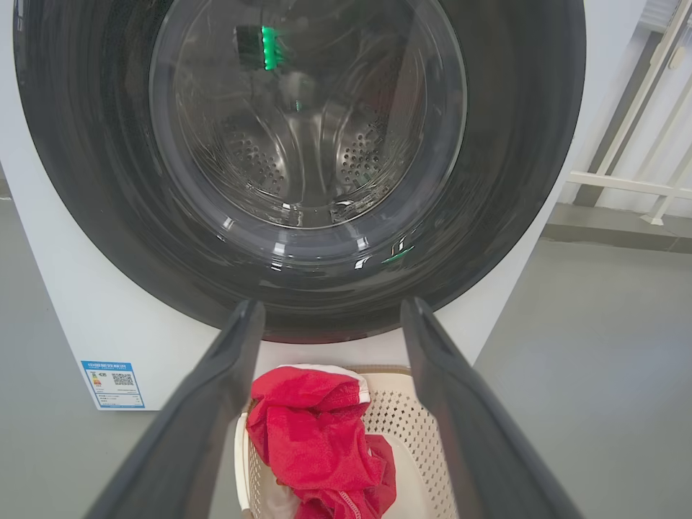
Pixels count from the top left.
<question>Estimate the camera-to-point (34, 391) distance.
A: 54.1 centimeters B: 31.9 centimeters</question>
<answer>A</answer>
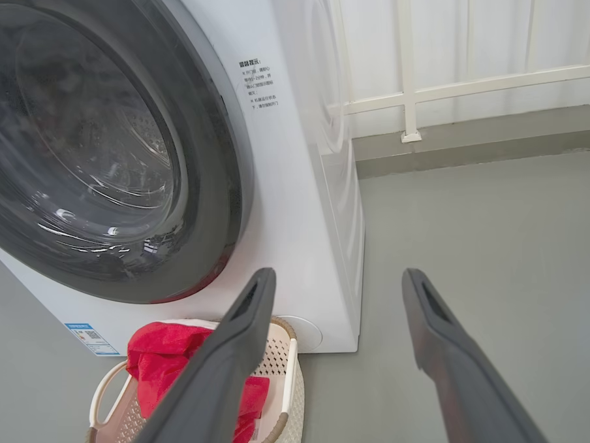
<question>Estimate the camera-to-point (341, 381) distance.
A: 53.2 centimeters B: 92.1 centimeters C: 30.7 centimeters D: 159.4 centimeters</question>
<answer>A</answer>
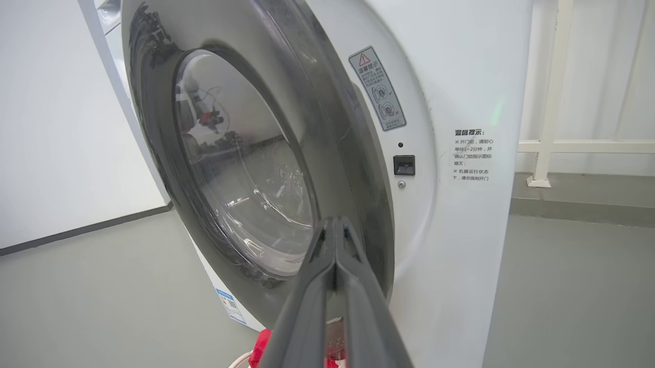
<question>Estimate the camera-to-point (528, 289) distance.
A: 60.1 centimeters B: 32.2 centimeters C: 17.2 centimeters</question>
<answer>A</answer>
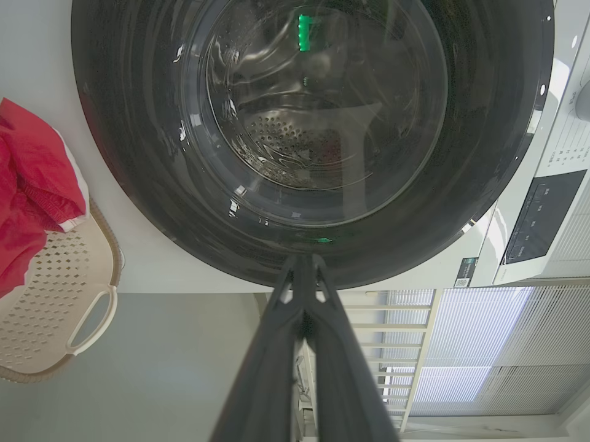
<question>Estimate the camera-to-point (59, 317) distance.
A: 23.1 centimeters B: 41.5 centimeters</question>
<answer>B</answer>
